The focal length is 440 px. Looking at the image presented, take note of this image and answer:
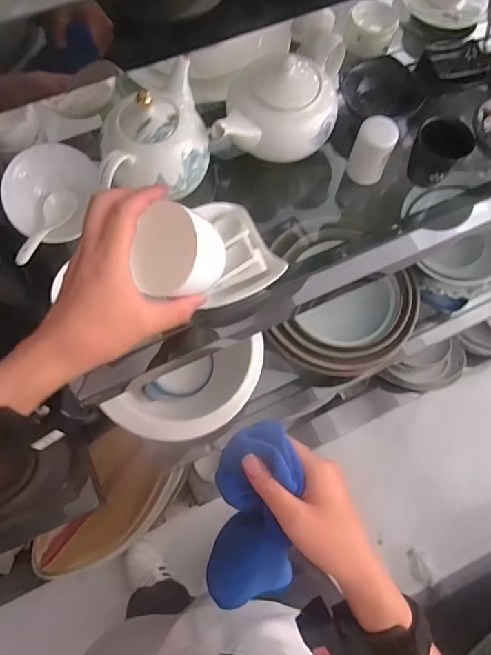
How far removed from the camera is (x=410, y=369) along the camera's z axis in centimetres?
125.7

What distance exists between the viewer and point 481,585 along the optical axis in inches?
47.95

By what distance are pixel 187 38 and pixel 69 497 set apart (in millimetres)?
799

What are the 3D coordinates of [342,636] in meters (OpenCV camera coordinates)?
(0.078, 0.249, 0.352)

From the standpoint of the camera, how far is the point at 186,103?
53.9cm

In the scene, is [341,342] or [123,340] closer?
[123,340]

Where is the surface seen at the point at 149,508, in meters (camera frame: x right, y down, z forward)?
(-0.252, 0.478, 1.150)

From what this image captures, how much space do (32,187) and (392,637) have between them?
59.2 cm

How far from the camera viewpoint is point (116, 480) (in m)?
1.12

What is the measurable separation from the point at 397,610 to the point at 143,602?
78.9 cm

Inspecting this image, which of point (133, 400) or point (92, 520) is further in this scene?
point (92, 520)

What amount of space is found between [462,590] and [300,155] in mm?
1291

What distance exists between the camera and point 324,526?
0.33 m

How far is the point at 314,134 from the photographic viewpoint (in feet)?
1.78

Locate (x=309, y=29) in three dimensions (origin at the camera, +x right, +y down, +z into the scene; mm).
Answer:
(92, -429, 628)

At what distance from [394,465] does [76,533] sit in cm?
94.4

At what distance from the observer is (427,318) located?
94.9cm

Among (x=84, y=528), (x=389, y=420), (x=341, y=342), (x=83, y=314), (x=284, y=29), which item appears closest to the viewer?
(x=83, y=314)

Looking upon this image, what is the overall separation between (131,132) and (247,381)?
389mm

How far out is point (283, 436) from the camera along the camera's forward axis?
35.2 cm

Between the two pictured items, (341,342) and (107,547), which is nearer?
(341,342)

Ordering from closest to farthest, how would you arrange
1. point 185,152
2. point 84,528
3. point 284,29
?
point 185,152, point 284,29, point 84,528

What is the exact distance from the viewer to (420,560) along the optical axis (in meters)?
1.29
